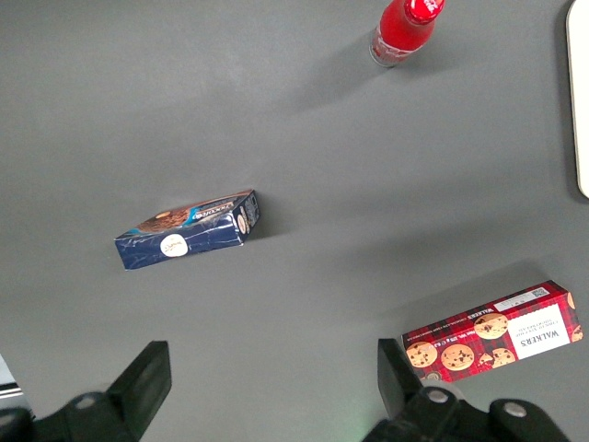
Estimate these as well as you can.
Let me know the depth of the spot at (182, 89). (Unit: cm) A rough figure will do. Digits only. 46
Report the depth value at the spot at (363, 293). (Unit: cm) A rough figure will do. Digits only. 54
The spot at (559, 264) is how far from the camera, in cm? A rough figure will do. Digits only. 51
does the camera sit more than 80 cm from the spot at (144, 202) No
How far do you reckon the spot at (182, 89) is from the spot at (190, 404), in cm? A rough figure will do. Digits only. 51
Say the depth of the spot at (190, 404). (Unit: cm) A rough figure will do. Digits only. 61
